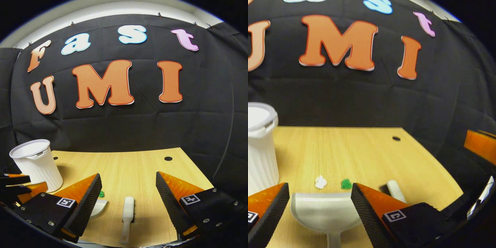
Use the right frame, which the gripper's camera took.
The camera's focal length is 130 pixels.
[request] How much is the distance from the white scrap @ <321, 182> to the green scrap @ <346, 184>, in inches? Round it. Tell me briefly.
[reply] 3 in
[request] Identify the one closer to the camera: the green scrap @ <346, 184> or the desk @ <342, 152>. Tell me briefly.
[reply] The green scrap, by the look of it.
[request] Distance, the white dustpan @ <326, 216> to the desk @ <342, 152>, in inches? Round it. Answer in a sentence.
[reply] My estimate is 11 in.
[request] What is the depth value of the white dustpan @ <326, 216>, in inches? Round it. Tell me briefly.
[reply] Close to 8 in.
